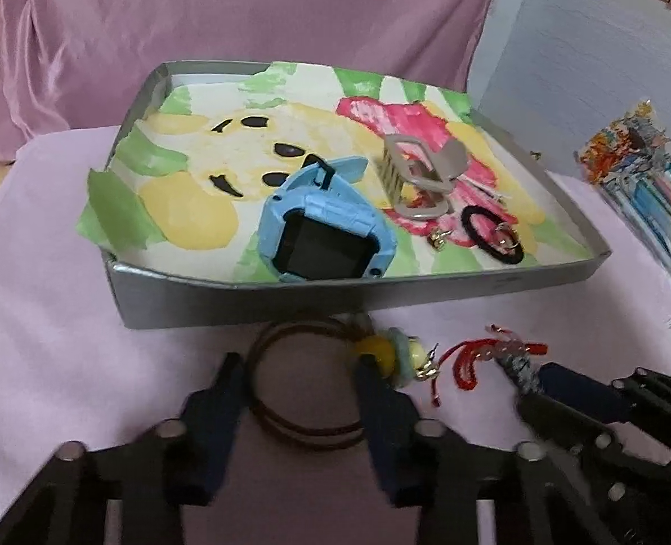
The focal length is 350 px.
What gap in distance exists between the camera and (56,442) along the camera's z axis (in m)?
0.079

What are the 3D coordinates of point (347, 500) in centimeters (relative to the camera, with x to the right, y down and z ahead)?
(0.6, 7.8, 10.0)

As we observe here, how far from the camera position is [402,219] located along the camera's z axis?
0.700 ft

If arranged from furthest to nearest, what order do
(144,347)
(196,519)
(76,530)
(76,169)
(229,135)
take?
1. (229,135)
2. (76,169)
3. (144,347)
4. (196,519)
5. (76,530)

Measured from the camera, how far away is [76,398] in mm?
92

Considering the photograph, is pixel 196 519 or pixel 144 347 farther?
pixel 144 347

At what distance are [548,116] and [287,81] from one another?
1.179m

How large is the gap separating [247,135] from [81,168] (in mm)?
120

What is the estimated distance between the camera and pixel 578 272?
0.707 ft

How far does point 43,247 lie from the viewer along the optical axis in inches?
4.96

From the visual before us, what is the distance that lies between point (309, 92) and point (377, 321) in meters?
0.236

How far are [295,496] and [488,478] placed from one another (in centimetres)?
6.4

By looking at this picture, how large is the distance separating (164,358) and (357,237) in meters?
0.086

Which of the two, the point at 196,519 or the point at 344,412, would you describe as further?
the point at 344,412

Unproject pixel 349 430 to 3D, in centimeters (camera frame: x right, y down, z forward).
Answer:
(0.6, 5.8, 11.8)

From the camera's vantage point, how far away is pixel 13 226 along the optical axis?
0.415 ft

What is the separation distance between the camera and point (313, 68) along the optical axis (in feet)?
0.947

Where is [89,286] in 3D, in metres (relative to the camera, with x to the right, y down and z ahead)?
(-0.106, 0.006, 0.123)

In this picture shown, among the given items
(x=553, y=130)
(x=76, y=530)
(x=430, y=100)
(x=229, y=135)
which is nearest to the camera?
(x=76, y=530)

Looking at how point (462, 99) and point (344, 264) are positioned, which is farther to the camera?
point (462, 99)

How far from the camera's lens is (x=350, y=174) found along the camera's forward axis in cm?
21.4

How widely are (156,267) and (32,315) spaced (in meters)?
0.063

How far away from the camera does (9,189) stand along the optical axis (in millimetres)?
141
